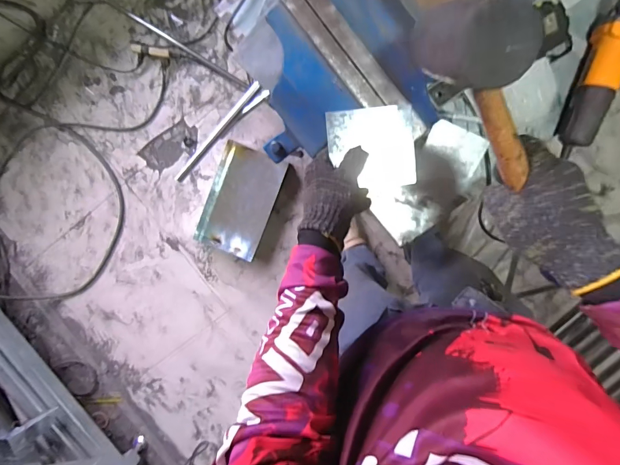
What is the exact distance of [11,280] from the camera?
135.6 centimetres

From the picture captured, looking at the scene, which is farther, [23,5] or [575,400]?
[23,5]

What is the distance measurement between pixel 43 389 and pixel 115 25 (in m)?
1.255

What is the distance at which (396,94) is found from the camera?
47.2cm

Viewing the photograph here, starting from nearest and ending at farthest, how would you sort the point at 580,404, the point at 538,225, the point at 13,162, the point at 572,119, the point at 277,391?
the point at 580,404 < the point at 538,225 < the point at 277,391 < the point at 572,119 < the point at 13,162

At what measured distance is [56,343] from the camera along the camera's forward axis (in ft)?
4.768

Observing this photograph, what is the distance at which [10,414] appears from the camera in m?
1.292

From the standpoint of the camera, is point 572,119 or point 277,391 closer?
point 277,391

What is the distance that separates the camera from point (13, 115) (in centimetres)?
121.7

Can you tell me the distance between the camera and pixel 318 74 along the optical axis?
486 mm

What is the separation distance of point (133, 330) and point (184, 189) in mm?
582

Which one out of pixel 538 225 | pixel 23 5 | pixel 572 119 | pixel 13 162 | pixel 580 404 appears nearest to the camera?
pixel 580 404

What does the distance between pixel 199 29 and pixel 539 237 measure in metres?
1.232

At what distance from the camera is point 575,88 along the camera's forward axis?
2.213ft

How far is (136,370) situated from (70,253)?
0.509 metres

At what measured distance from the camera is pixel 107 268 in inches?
54.25

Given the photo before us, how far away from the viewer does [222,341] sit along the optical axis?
4.583 ft

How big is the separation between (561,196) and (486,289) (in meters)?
0.323

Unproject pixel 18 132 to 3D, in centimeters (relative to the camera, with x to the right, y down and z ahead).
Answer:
(-101.0, -34.8, 123.0)

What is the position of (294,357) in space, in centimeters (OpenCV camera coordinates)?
(-1.7, 12.2, 37.7)

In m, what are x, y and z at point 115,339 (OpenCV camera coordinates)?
(-0.741, 0.400, 1.413)

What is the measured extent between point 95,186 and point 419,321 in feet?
4.153

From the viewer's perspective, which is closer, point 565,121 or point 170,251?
point 565,121
